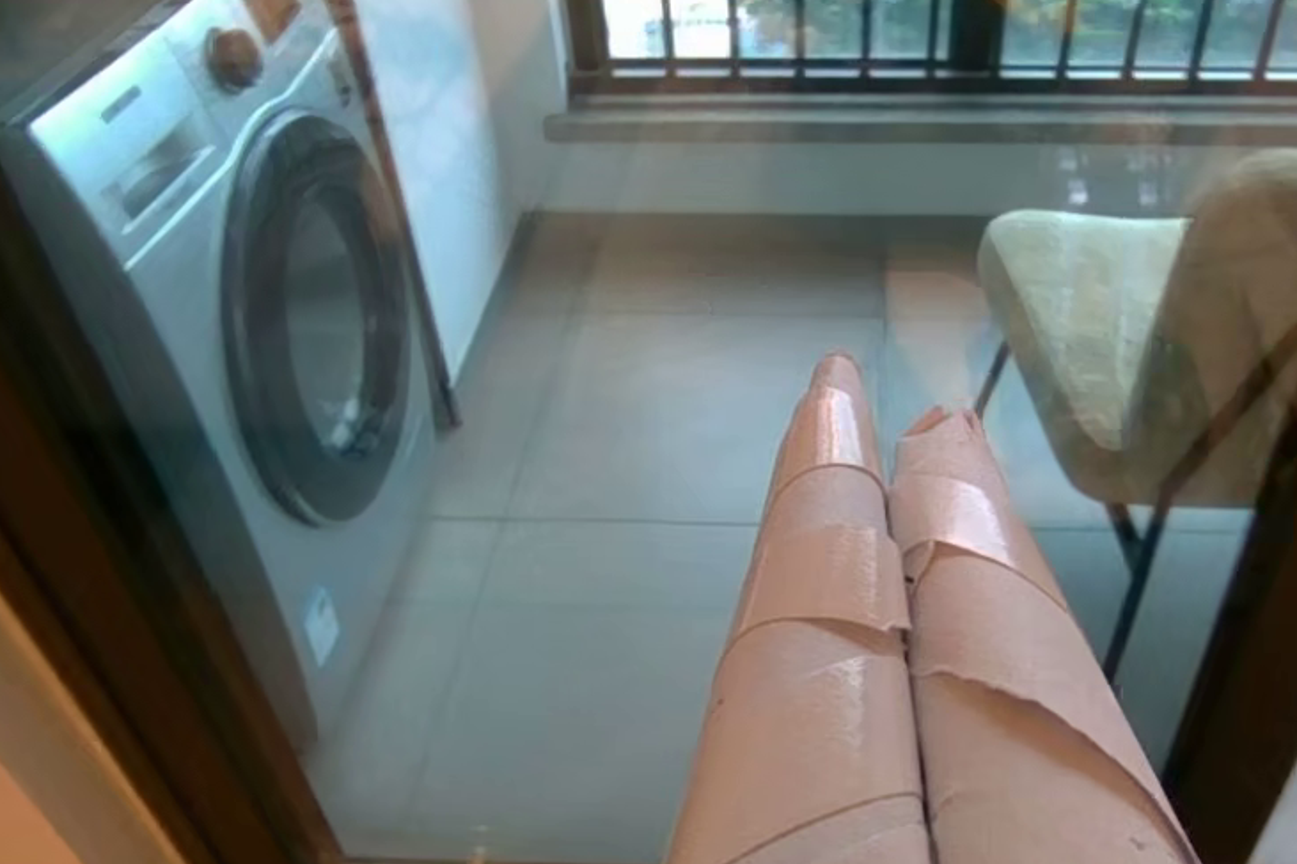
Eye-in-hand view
est. length of the washing machine at x=203, y=144	463 millimetres
the small white tag at x=322, y=623 / the washing machine at x=203, y=144 distance	456 millimetres
